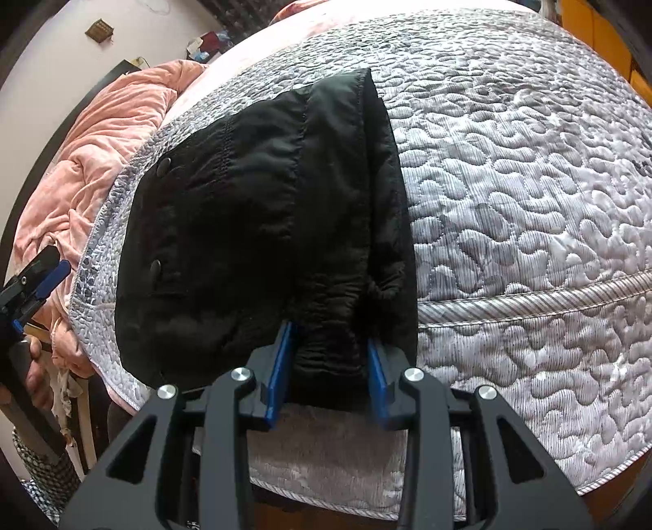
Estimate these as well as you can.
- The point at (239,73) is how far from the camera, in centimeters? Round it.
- 50cm
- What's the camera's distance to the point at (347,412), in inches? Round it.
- 6in
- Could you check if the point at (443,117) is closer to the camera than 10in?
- Yes
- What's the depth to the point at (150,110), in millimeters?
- 727mm
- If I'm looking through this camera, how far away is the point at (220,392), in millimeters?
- 66mm
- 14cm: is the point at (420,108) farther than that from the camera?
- Yes
